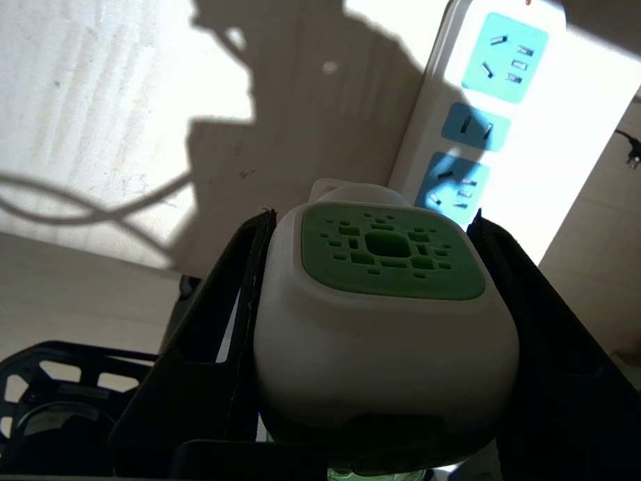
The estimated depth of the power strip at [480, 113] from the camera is 24.3 centimetres.
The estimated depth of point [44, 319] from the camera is 106.3 centimetres.
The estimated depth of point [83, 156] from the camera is 25.7 centimetres.
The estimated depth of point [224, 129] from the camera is 25.7 centimetres.
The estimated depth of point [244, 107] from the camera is 25.2 centimetres.
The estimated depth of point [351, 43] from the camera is 24.1 centimetres.
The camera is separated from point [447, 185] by 26.2 centimetres.
